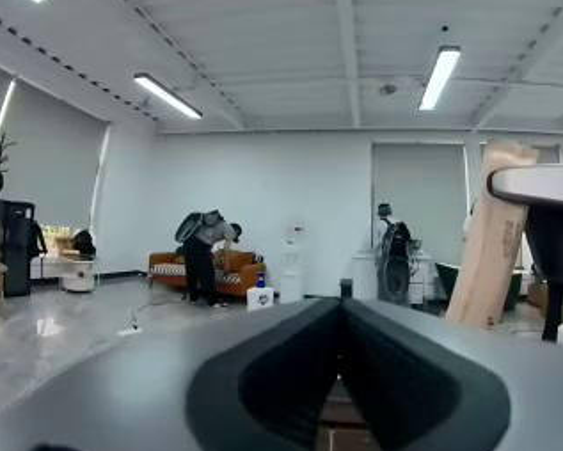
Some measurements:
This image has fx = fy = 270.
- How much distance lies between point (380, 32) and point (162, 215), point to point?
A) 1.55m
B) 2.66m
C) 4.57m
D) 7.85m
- C
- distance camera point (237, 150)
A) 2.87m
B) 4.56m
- B
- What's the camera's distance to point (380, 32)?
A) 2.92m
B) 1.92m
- B
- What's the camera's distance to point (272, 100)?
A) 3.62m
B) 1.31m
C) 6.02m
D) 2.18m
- A
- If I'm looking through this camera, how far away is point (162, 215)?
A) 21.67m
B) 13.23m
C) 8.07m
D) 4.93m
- D
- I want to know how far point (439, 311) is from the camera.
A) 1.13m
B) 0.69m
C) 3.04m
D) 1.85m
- C
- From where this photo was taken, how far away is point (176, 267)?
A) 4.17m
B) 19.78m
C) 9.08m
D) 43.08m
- A
